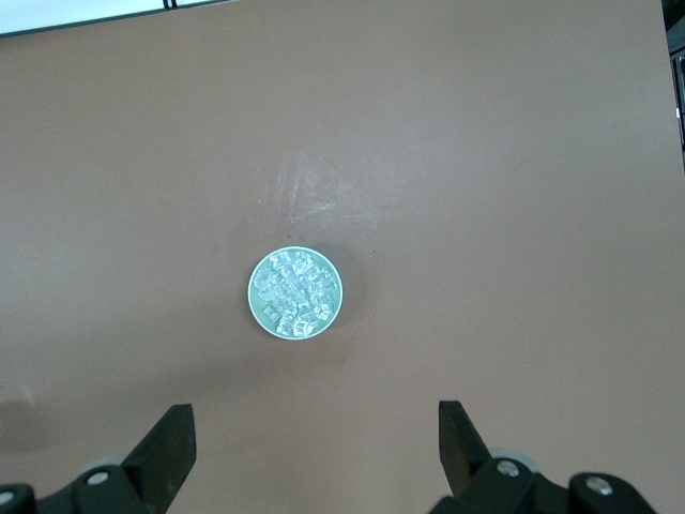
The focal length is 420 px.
Prompt: Approach-axis distance from fingertips to the green bowl @ (315, 288), please. I need it in m.
Response: 0.441 m

Prompt: Which way is the green bowl @ (315, 288) from the fingertips, left or right, and how far? I need it in m.
Response: 0.028 m left

